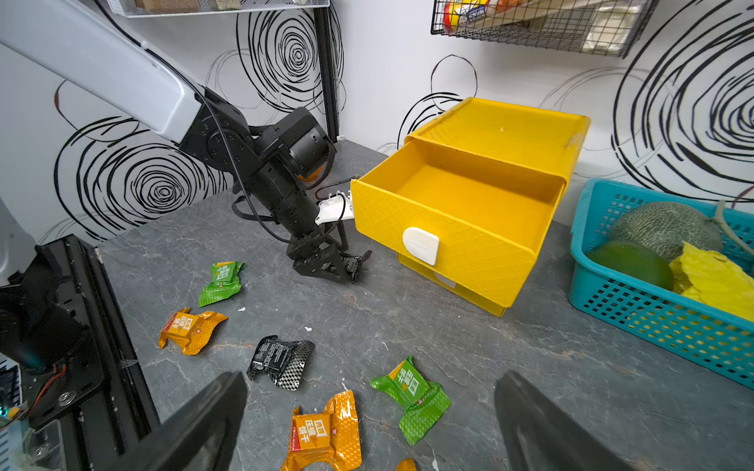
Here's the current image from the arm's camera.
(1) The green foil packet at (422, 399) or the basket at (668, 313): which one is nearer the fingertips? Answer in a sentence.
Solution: The green foil packet, it's closer.
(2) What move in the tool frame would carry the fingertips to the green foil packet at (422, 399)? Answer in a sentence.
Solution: Shift 0.061 m right, 0.213 m down and 0.134 m forward.
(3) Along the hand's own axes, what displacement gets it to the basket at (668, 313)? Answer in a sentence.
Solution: In the gripper frame, the offset from the fingertips to the basket at (668, 313) is 0.362 m right, 0.134 m down and 0.186 m forward.
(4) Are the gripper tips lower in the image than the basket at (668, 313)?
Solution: Yes.
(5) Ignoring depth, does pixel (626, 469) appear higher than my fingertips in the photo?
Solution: No.
